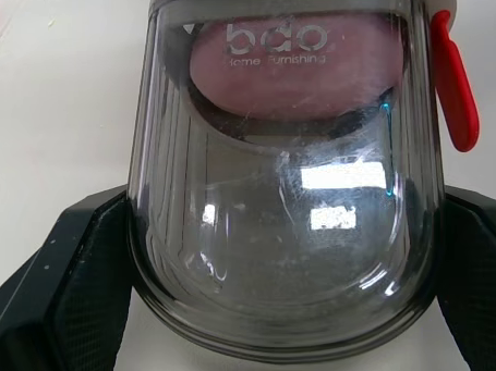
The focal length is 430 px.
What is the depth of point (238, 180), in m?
0.086
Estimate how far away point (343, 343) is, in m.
0.077
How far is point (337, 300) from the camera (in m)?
0.077
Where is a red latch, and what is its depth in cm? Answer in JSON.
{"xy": [455, 86], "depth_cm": 9.7}
